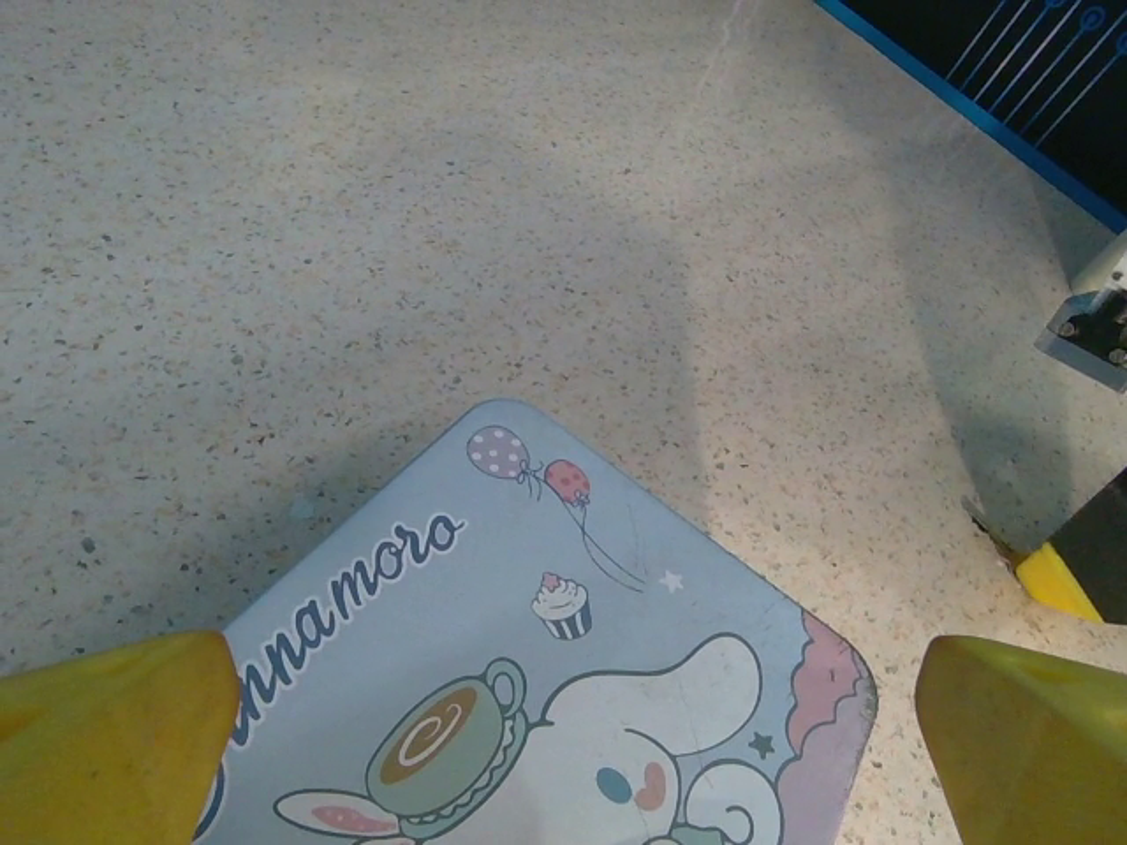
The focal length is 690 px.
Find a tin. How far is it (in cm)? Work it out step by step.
Pixel: (581, 652)
Edge pixels: (233, 622), (819, 622)
Span in pixels = 819 - 233 = 586 px
Physical span ≈ 13.9 cm
Distance = focal length · physical span / span in pixels = 690 · 13.9 / 586 = 16.4 cm
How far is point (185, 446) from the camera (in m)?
0.240
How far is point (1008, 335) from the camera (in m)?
0.417
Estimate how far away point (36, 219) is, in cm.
28.0
